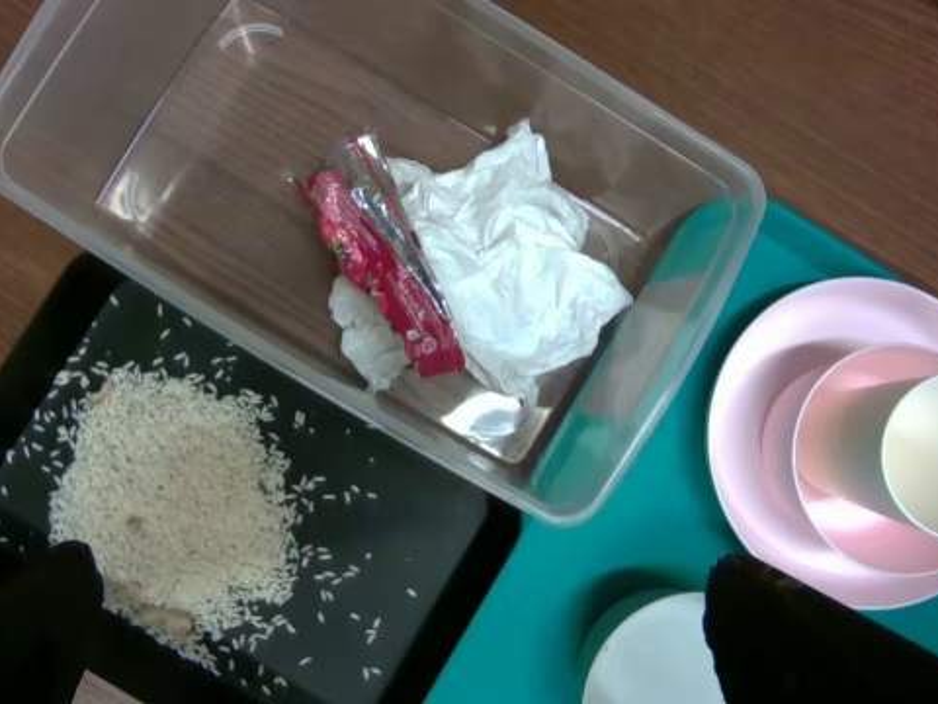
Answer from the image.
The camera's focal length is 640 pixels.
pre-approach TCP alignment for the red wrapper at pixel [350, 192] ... Left by 29 millimeters / up by 4 millimeters.
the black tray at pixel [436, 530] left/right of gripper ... Right.
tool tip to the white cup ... 301 millimeters.
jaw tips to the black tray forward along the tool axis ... 212 millimeters.
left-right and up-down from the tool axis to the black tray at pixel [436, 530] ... Right by 17 millimeters / down by 179 millimeters.
